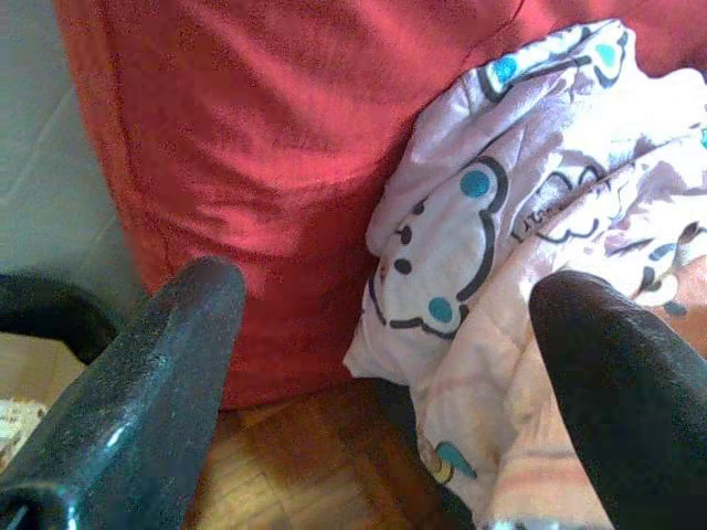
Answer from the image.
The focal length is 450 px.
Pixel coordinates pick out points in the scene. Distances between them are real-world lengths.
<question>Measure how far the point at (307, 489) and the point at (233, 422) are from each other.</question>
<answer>The 3D distance between the point at (307, 489) and the point at (233, 422) comes to 156 mm.</answer>
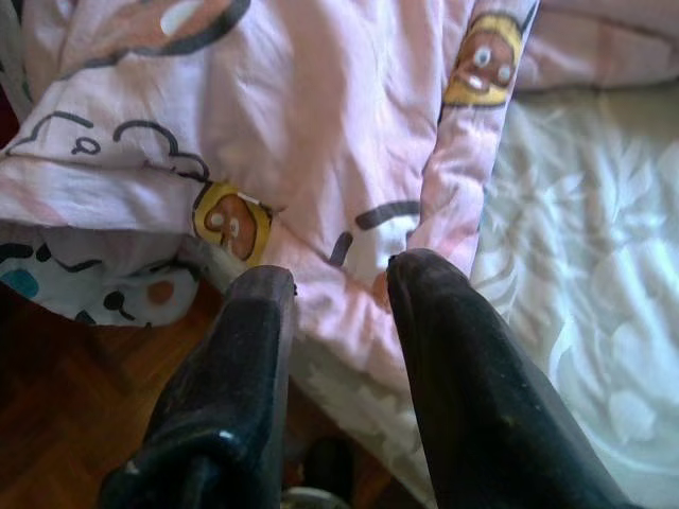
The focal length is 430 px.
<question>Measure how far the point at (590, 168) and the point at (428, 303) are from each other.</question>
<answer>The 3D distance between the point at (590, 168) and the point at (428, 303) comes to 297 mm.</answer>
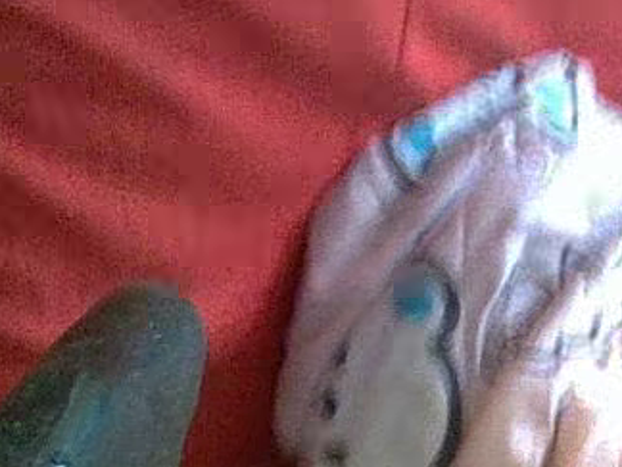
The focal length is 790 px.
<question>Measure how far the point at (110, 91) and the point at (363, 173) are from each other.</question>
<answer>The 3D distance between the point at (110, 91) and the point at (363, 173) comes to 202 mm.</answer>
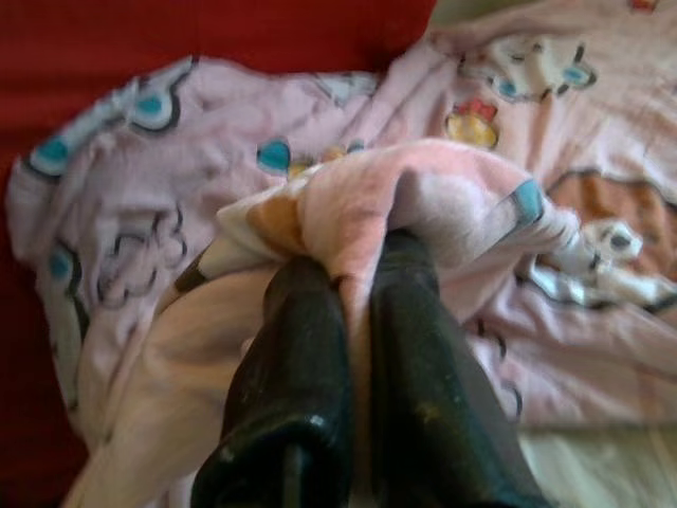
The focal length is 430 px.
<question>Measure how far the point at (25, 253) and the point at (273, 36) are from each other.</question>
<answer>The 3D distance between the point at (25, 253) and the point at (273, 36) comes to 350 mm.</answer>
